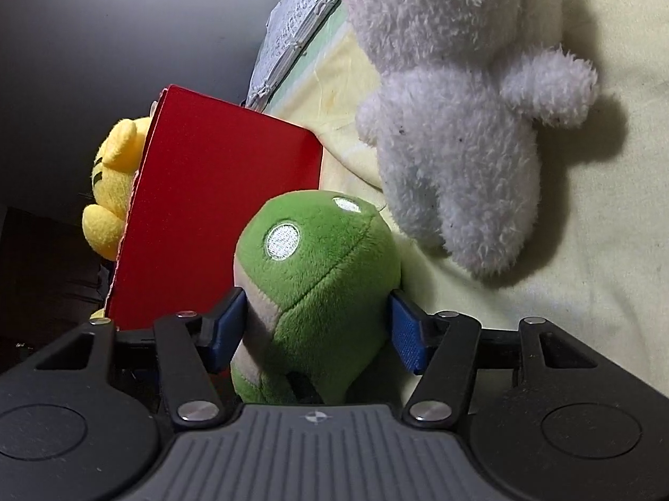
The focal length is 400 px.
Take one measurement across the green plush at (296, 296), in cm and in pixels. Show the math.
Actual size ~ 4.6 cm
Edge pixels: (246, 295), (386, 300)
Apparent size = sqrt((386 - 246)**2 + (300 - 295)**2) = 140 px
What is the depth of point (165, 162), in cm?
24.5
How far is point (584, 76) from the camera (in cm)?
8.9
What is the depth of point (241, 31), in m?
0.706
